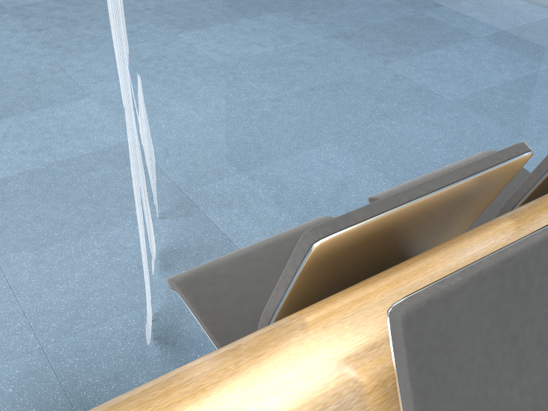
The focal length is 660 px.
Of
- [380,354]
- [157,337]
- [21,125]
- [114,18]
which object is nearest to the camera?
[380,354]

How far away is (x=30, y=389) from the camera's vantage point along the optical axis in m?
1.82

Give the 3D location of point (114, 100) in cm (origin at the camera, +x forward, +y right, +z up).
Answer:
(324, -78, 52)

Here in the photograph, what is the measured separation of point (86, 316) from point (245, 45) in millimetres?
2221

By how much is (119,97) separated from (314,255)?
2.49 metres

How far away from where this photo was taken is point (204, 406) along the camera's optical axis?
0.84 meters

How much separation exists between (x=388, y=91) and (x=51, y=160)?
1667mm

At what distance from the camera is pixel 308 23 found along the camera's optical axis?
4108 millimetres

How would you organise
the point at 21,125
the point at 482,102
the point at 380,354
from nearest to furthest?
1. the point at 380,354
2. the point at 21,125
3. the point at 482,102

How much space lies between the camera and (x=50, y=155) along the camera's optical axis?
2.81 meters

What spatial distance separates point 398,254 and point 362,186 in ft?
4.69

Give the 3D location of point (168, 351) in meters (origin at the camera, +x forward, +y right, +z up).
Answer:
(1.94, -0.31, -0.43)

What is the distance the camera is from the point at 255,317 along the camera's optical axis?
152cm

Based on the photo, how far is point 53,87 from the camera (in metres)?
3.35

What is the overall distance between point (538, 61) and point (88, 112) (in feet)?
7.96

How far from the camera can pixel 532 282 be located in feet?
3.16

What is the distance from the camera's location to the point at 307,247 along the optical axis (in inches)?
38.5

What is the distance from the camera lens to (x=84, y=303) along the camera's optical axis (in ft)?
6.88

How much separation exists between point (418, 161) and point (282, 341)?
202 centimetres

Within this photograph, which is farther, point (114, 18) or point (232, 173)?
point (232, 173)

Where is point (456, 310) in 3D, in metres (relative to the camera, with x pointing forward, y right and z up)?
(0.89, 0.24, -0.14)

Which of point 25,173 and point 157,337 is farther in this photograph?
point 25,173

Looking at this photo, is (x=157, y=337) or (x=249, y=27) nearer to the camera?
(x=157, y=337)
